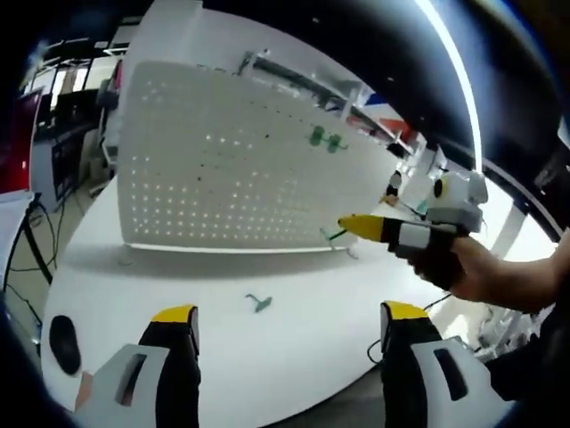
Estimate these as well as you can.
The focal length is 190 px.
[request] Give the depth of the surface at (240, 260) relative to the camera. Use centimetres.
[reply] The surface at (240, 260) sits about 43 centimetres away.
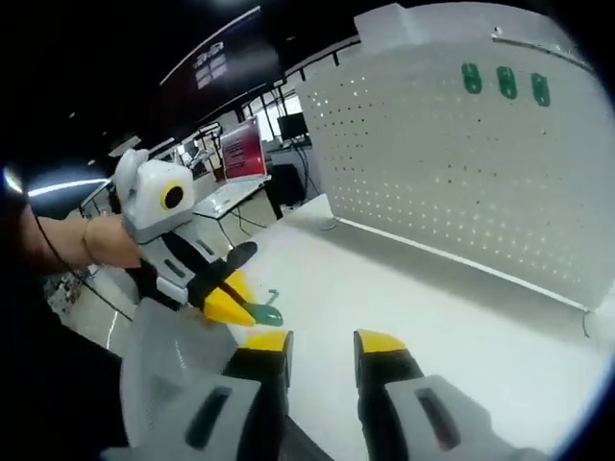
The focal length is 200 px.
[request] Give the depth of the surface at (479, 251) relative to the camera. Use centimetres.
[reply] The surface at (479, 251) sits about 27 centimetres away.
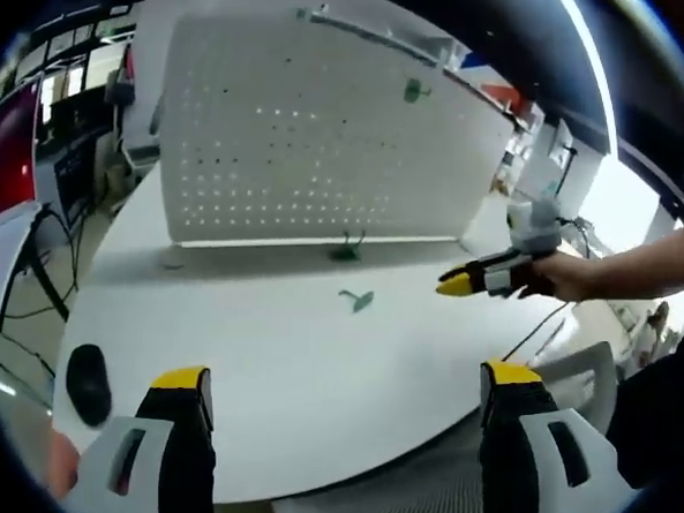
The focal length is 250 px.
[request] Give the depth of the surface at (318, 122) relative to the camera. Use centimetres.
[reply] The surface at (318, 122) sits about 32 centimetres away.
